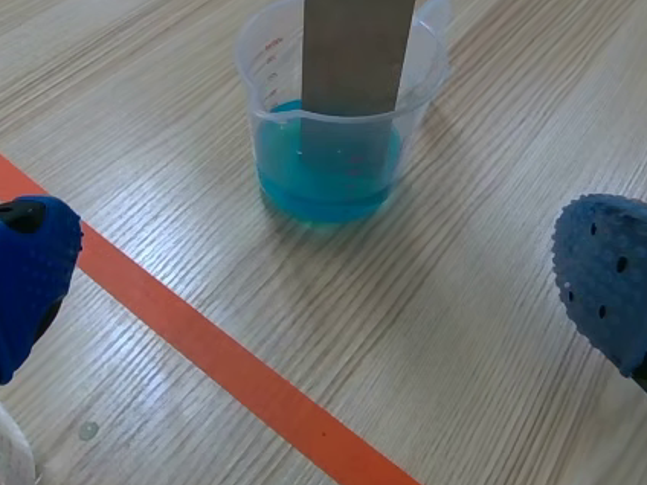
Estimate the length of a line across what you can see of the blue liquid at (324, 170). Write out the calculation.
Actual size ≈ 6.7 cm
Edges: (259, 168), (394, 173)
Size in the image = √((394 - 259)² + (173 - 168)²) = 135 px
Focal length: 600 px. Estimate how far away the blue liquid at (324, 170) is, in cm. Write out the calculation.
Depth = focal length · actual size / size in the image = 600 · 6.7 / 135 = 29.8 cm
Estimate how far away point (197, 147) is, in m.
0.346
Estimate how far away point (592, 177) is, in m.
0.333
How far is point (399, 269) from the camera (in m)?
0.295
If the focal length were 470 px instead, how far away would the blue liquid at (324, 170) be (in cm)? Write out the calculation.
Depth = focal length · actual size / size in the image = 470 · 6.7 / 135 = 23.3 cm
